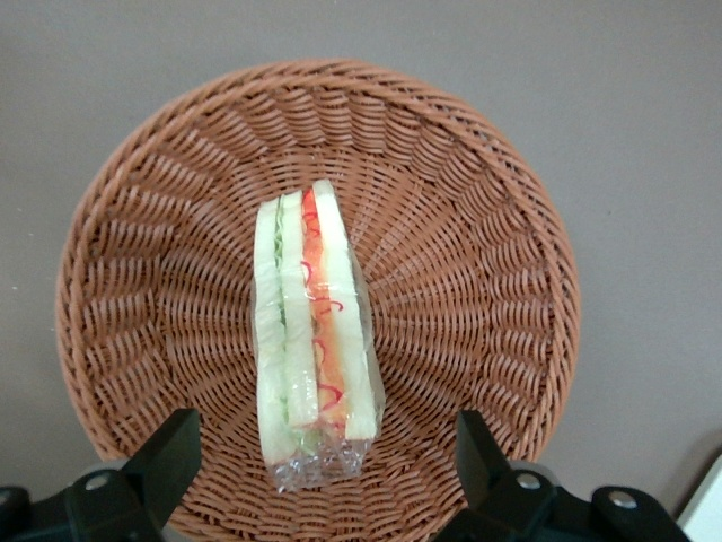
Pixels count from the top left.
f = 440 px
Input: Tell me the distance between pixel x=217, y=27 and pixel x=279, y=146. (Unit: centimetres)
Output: 8.6 centimetres.
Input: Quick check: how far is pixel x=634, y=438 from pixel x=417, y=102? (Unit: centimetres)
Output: 28.0 centimetres.
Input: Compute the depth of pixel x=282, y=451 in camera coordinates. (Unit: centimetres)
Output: 17.1 centimetres.
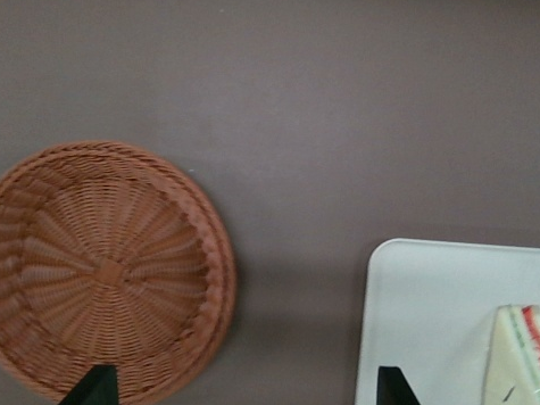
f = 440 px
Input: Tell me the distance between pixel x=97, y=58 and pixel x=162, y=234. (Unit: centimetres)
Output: 21.3 centimetres.
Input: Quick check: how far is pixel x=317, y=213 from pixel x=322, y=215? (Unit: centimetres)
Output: 0.6 centimetres.
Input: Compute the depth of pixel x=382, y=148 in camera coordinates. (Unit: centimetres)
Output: 51.0 centimetres.
